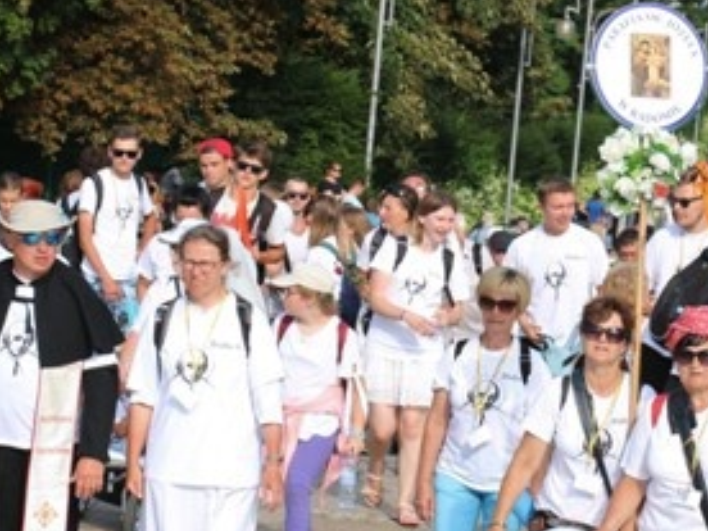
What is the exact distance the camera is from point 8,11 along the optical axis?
3542 cm

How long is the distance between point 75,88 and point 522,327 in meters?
24.4

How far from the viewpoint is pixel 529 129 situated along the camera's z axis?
70.0 metres

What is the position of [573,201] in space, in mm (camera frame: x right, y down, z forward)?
(1169, -342, 16312)

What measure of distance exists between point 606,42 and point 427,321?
188 cm

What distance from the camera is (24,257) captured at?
11.1 meters

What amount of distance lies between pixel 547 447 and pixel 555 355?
2.87 m

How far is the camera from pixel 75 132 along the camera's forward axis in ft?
125

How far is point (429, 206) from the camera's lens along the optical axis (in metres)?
15.8

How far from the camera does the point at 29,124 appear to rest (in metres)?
37.6

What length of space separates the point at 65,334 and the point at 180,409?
544 mm

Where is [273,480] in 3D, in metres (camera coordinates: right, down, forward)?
(-0.29, 0.78, 11.04)

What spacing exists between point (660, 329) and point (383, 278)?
2.33 m

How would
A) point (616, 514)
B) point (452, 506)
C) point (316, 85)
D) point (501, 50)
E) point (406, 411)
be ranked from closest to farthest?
point (616, 514)
point (452, 506)
point (406, 411)
point (316, 85)
point (501, 50)

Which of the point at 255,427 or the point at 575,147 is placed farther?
the point at 575,147

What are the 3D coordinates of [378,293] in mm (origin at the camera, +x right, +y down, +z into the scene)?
(124, 144, 15587)

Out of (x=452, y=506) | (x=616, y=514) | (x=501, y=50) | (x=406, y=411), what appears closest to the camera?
(x=616, y=514)

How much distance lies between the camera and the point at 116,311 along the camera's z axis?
1680 cm

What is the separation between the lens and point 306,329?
45.5 feet

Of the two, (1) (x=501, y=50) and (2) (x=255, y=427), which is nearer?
(2) (x=255, y=427)

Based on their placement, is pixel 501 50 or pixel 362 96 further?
pixel 501 50

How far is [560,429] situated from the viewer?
1030 centimetres

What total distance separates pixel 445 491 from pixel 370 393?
152 inches
